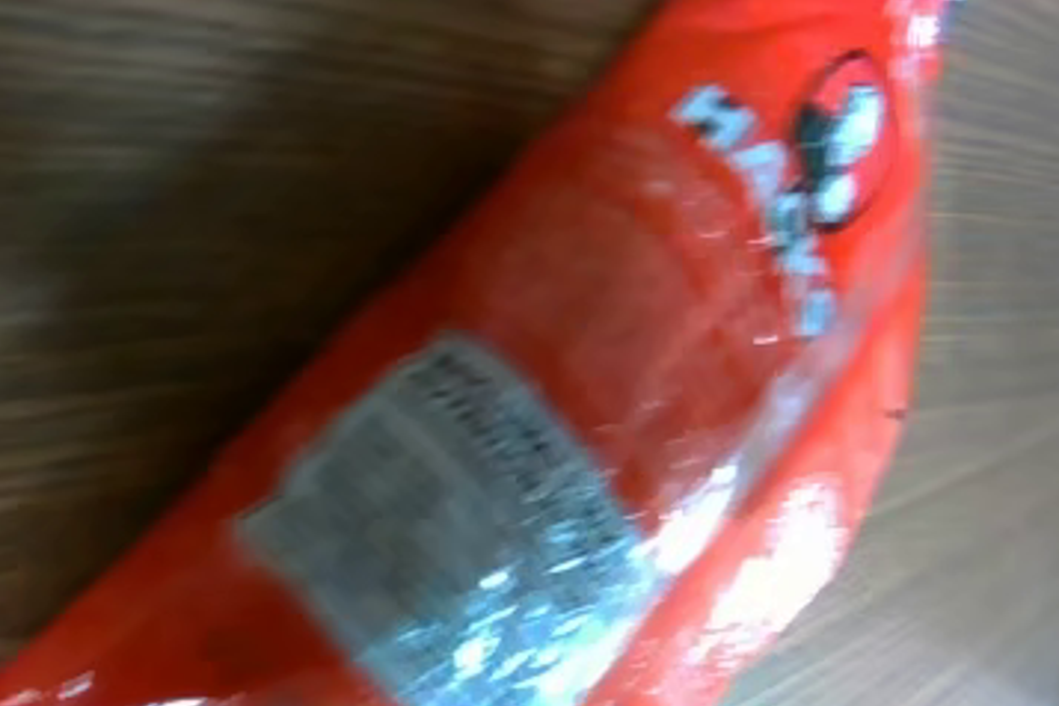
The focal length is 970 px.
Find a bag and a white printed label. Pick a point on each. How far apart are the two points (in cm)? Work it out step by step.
Bag: at (393, 665), depth ≈ 9.4 cm
White printed label: at (446, 538), depth ≈ 9.3 cm
Offset in the image plane ≈ 1.4 cm
Depth offset = 9.4 − 9.3 = 0.1 cm
Distance = √(offset in the image plane² + depth offset²) = √(1.4² + 0.1²) = 1.4 cm
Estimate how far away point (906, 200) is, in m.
0.120
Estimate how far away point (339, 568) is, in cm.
9.1
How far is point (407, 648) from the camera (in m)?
0.094
